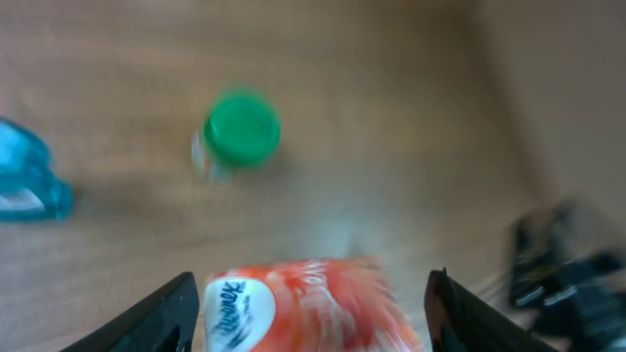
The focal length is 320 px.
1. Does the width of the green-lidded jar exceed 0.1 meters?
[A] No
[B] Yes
[A]
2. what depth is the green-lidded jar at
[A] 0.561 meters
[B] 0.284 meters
[B]
